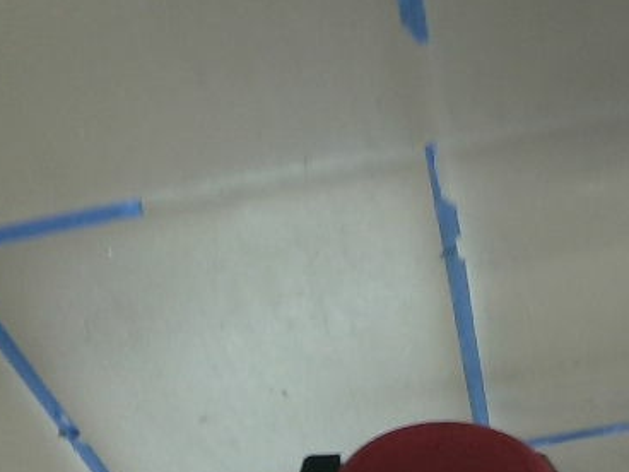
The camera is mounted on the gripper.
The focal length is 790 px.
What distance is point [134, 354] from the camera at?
About 44.0 cm

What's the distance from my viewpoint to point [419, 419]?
About 48.7 cm

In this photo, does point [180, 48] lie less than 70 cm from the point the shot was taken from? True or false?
True

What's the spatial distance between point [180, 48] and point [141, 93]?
About 2.7 cm

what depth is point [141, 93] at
About 33.3 cm

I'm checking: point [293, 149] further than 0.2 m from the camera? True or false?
True

